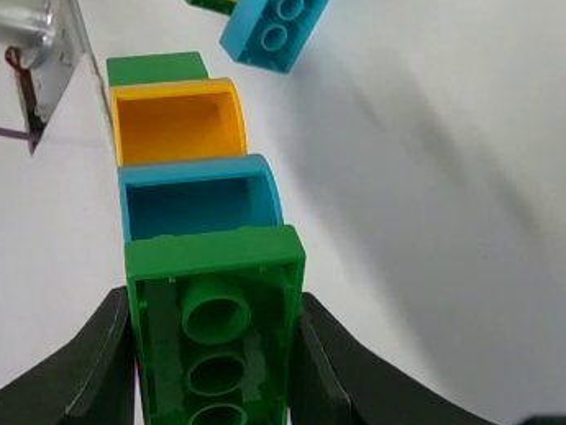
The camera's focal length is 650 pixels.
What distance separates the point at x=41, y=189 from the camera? It's 53.7 centimeters away.
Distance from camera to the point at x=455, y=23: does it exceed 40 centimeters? Nope.
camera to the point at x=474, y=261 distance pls 23.1 centimeters.
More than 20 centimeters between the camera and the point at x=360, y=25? Yep.
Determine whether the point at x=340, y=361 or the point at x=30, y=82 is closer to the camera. The point at x=340, y=361 is the nearer one.
